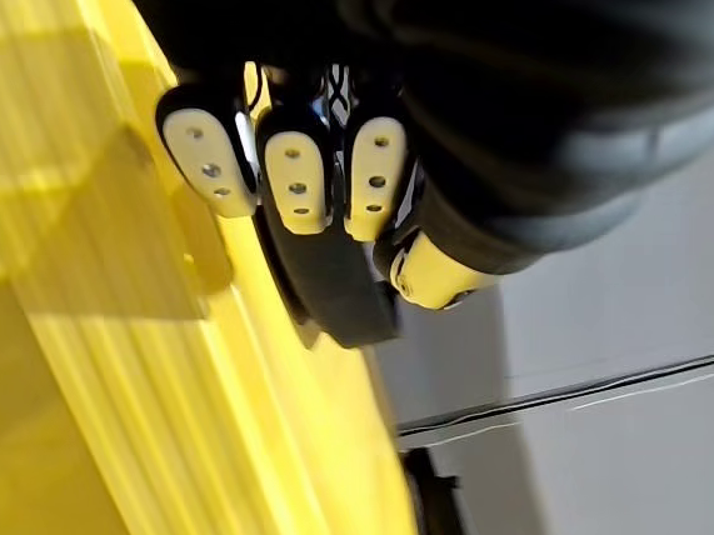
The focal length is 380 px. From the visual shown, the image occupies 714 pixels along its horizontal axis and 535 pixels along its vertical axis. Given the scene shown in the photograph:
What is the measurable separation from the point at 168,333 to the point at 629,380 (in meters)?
1.103

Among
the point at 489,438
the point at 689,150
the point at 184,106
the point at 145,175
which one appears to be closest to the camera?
the point at 689,150

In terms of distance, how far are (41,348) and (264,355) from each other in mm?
67

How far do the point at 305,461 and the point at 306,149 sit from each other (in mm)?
119

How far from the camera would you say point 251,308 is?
137mm

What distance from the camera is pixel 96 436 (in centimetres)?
11.6

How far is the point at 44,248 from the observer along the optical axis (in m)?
0.105

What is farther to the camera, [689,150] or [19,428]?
[19,428]

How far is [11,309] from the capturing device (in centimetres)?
12.1

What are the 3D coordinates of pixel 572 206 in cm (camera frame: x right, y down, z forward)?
(3.4, -1.0, 6.1)

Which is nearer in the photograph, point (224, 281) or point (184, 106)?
point (184, 106)

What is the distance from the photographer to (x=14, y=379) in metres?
0.128

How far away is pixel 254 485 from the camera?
11.8 centimetres

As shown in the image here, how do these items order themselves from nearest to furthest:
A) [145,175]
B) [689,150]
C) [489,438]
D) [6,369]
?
[689,150] → [145,175] → [6,369] → [489,438]

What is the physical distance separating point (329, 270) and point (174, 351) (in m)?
0.074

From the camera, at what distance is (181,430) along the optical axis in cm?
11.6

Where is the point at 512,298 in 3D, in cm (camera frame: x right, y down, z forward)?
(35.7, 7.0, 86.2)

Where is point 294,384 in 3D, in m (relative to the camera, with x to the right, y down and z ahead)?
(-0.028, 0.052, 0.164)

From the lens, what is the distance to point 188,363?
0.113m

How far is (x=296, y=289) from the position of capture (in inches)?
7.13

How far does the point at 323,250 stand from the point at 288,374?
55 millimetres

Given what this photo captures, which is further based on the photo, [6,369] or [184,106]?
[6,369]

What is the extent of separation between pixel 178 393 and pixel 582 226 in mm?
115
